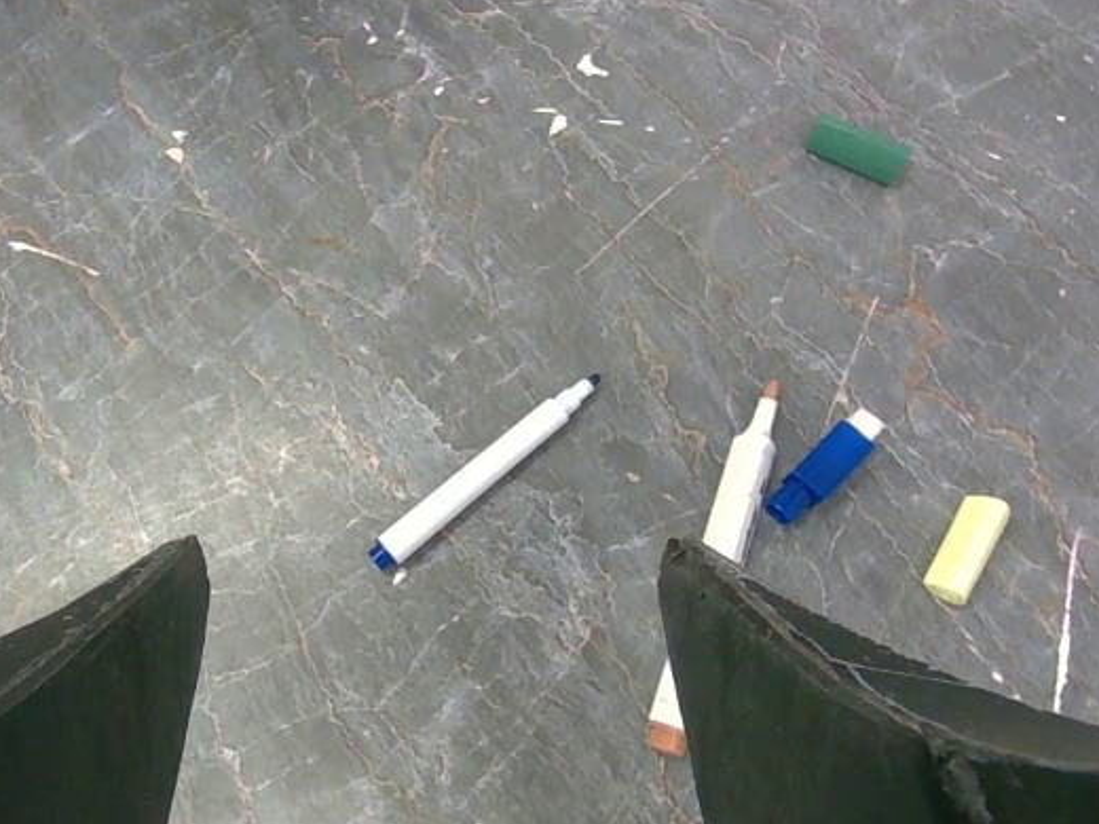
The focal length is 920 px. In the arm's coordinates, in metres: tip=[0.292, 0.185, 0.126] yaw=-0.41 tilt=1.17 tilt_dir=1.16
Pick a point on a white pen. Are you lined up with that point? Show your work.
White pen: pixel (406, 535)
Where the gripper would land if lowered vertically: (443, 628)
Offset right in the image ≈ -0.010 m
Offset up in the image ≈ 0.025 m
Image right, in the arm's axes = (cos(yaw), sin(yaw)) = (cos(-0.41), sin(-0.41)) = (0.917, -0.399)
Image up, in the arm's axes = (-sin(yaw), cos(yaw)) = (0.399, 0.917)
Move = offset right * image right + offset up * image up = -0.010 * (0.917, -0.399) + 0.025 * (0.399, 0.917) = (0.001, 0.027) m
Goal = tip + move = (0.292, 0.185) + (0.001, 0.027) = (0.293, 0.212) m
Length of the move = sqrt(0.001^2 + 0.027^2) = 0.027 m
Lined up (within 0.02 m)? 0.027 >= 0.02, so no
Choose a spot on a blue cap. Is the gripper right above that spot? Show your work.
Blue cap: pixel (812, 482)
Where the gripper would land if lowered vertically: (443, 628)
Offset right in the image ≈ 0.104 m
Offset up in the image ≈ 0.039 m
Image right, in the arm's axes = (cos(yaw), sin(yaw)) = (cos(-0.41), sin(-0.41)) = (0.917, -0.399)
Image up, in the arm's axes = (-sin(yaw), cos(yaw)) = (0.399, 0.917)
Move = offset right * image right + offset up * image up = 0.104 * (0.917, -0.399) + 0.039 * (0.399, 0.917) = (0.111, -0.006) m
Goal = tip + move = (0.292, 0.185) + (0.111, -0.006) = (0.403, 0.179) m
Length of the move = sqrt(0.111^2 + (-0.006)^2) = 0.111 m
Lined up (within 0.02 m)? 0.111 >= 0.02, so no
